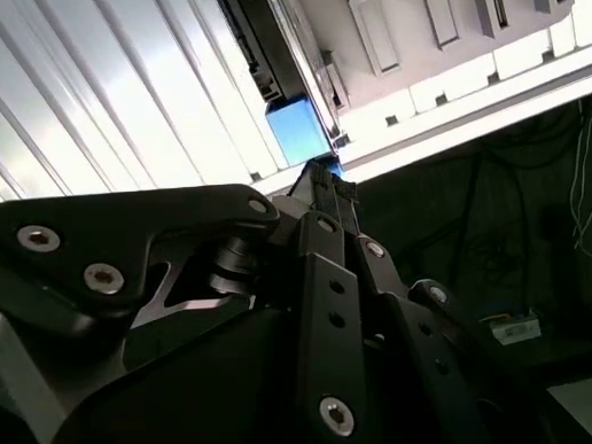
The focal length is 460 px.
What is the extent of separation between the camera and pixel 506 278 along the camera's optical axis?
4.640 feet

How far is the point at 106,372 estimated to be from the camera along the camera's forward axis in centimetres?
7.0

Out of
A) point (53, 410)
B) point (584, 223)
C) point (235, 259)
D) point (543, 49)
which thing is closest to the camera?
point (53, 410)

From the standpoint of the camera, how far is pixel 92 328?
68mm

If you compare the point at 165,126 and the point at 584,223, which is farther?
the point at 584,223

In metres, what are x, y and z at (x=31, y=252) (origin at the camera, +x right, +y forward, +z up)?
(-0.040, 0.069, -0.005)

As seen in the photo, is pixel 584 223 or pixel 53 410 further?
pixel 584 223

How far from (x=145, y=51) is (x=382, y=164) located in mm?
203

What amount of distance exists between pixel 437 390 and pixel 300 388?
0.087 feet

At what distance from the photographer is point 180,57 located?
33.6 cm

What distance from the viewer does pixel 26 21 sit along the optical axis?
0.324m

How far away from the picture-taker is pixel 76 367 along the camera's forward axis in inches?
2.68

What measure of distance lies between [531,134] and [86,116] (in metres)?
1.161

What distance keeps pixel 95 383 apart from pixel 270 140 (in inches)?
12.29

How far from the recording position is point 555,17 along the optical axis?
1.011ft

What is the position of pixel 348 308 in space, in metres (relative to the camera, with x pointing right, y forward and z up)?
(0.010, 0.090, -0.017)

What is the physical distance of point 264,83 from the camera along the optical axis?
192 millimetres

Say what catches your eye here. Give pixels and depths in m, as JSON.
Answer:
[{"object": "disk", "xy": [296, 130], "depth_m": 0.198}]
